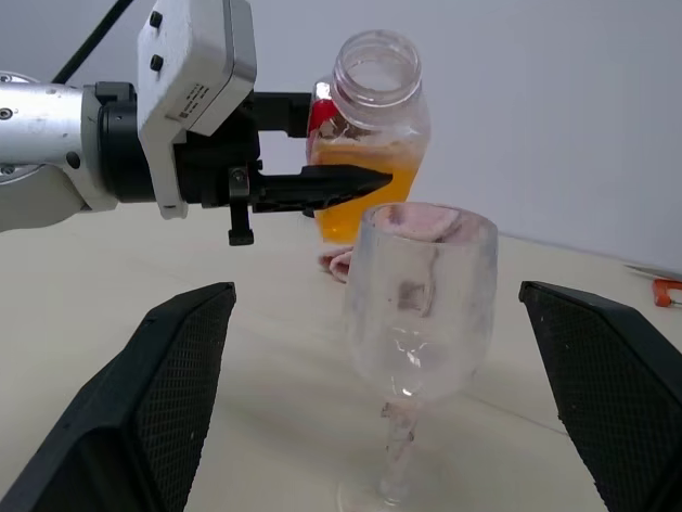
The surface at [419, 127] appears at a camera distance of 22 centimetres.
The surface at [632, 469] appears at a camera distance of 7 centimetres.
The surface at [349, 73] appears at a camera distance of 21 centimetres.
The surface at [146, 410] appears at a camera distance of 6 centimetres.
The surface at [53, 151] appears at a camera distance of 18 centimetres.
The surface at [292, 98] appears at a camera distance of 24 centimetres.
